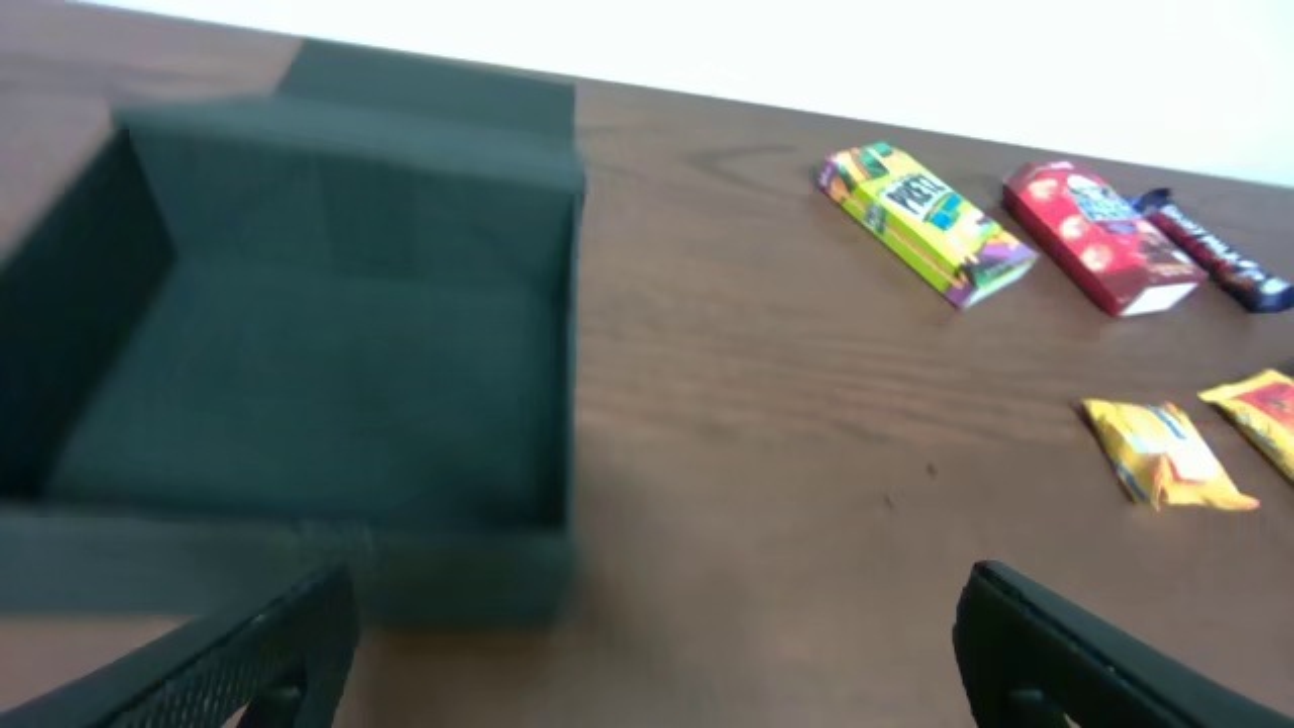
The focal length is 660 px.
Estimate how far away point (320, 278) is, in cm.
34.0
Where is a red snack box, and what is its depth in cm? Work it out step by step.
Pixel: (1125, 263)
Endpoints: (1020, 170), (1170, 306)
Size in the image = √((1170 - 1020)² + (306 - 170)²) = 202 px
Real size ≈ 15.2 cm
Depth = focal length · real size / size in the image = 660 · 15.2 / 202 = 49.7 cm
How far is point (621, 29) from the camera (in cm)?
54.5
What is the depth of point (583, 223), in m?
0.417
